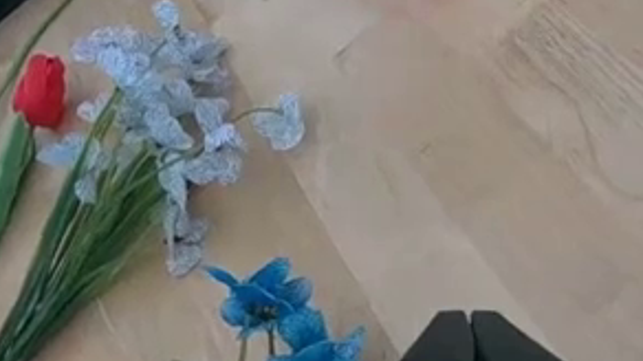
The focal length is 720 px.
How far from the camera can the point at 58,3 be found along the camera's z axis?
573 millimetres

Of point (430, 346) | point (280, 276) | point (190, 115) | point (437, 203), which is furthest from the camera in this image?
point (190, 115)

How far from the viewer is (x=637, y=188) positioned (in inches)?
9.44

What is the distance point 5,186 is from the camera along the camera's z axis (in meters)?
0.448

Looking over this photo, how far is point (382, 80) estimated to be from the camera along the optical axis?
0.337m

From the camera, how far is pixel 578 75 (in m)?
0.278

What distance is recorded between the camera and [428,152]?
30.0 cm

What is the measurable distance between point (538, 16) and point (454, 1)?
0.157 feet

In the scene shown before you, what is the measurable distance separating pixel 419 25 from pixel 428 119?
59mm

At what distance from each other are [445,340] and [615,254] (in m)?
0.166

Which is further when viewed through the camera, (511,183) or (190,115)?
(190,115)

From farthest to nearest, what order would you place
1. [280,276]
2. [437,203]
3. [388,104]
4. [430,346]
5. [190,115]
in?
[190,115], [388,104], [437,203], [280,276], [430,346]

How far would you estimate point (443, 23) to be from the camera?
1.097ft

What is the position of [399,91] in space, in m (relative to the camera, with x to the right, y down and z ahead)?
(0.037, -0.041, 0.327)

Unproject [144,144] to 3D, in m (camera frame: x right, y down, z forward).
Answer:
(-0.086, -0.018, 0.366)

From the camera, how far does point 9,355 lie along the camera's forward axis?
365mm

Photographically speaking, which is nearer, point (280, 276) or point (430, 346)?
point (430, 346)

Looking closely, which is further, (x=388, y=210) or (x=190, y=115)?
(x=190, y=115)

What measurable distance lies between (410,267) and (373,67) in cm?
11.4

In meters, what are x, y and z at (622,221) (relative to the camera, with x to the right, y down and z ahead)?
(0.105, 0.014, 0.237)

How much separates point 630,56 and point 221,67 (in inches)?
8.83

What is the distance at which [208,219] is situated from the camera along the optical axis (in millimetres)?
354
